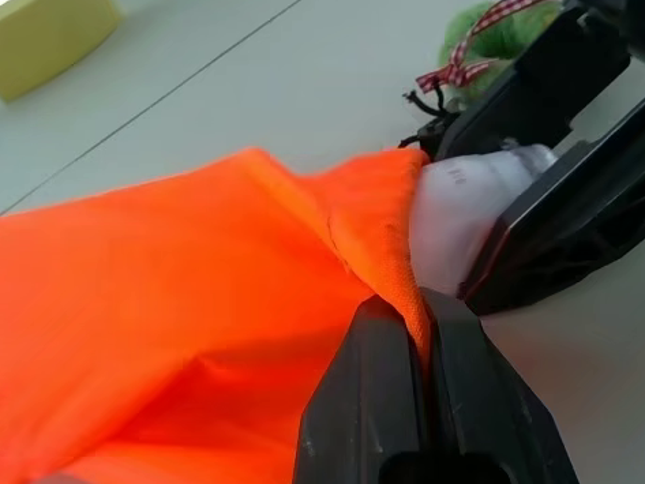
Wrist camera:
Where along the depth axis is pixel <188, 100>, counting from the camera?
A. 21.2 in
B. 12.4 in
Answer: B.
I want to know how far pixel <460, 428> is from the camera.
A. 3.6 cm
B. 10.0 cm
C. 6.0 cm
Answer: C.
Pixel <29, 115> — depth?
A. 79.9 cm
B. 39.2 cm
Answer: B.
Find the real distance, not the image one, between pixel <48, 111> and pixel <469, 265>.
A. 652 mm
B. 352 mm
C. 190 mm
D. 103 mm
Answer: B.
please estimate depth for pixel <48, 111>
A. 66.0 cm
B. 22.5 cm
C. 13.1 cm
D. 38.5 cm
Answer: D.
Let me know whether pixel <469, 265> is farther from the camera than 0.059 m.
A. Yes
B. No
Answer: A.
